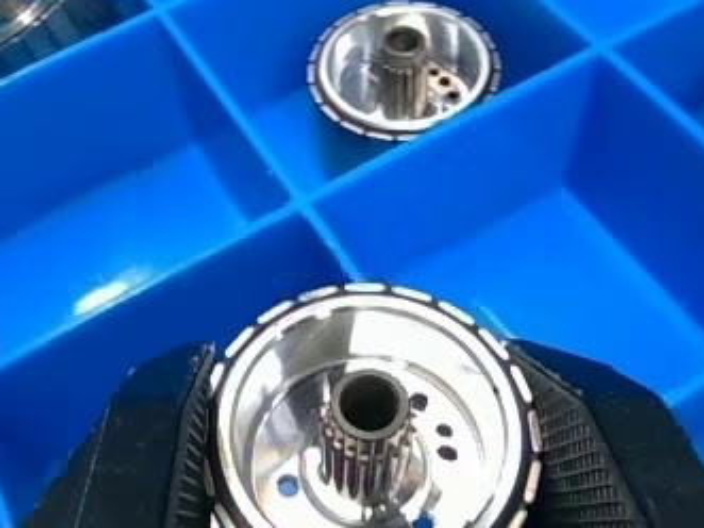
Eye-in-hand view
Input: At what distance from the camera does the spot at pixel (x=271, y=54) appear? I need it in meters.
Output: 0.16 meters
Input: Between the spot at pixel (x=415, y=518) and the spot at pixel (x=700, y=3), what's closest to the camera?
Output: The spot at pixel (x=415, y=518)
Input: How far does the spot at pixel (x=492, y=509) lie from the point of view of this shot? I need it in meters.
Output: 0.08 meters
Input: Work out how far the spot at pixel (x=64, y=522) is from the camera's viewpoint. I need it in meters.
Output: 0.07 meters
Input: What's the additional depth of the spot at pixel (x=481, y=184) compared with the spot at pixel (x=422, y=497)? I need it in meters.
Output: 0.06 meters
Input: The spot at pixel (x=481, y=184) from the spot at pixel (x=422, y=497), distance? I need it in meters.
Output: 0.07 meters
